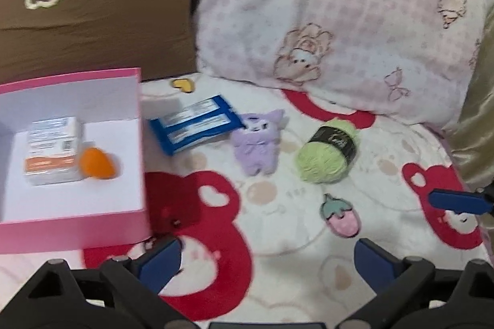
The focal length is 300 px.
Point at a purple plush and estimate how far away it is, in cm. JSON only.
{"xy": [257, 145], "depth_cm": 45.4}
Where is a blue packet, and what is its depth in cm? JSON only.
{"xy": [195, 123], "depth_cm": 43.6}
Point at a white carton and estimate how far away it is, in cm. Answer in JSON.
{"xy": [53, 149], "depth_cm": 34.5}
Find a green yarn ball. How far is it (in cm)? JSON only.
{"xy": [327, 153], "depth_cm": 44.3}
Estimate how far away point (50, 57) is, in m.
0.351
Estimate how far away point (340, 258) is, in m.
0.438
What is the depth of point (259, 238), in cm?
41.9
